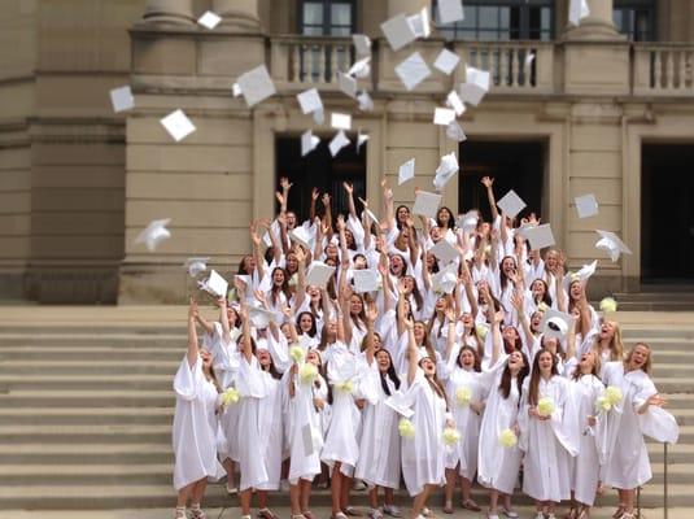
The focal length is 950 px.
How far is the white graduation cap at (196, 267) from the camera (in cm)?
1067.2
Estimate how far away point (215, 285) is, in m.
9.336
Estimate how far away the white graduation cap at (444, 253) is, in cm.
1153.5
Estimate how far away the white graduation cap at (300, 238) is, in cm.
1251.6
